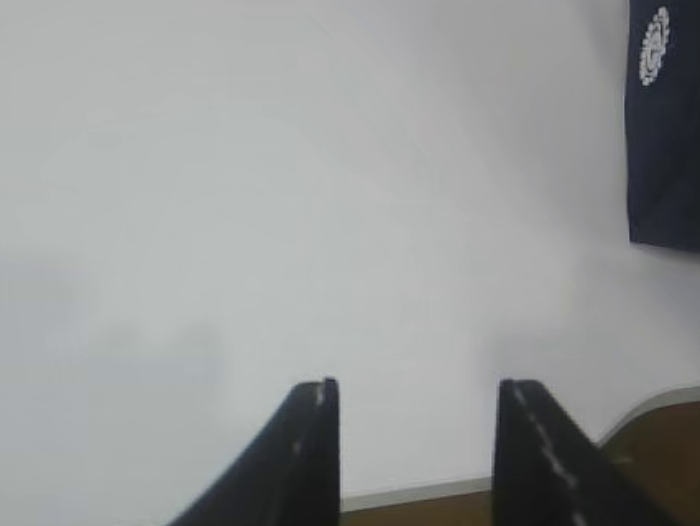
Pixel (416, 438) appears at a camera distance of 0.344 m.
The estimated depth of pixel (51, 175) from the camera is 0.441 m.
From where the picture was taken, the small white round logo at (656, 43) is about 0.362 m away.
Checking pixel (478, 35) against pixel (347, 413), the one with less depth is pixel (347, 413).
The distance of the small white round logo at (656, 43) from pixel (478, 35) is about 0.134 m.
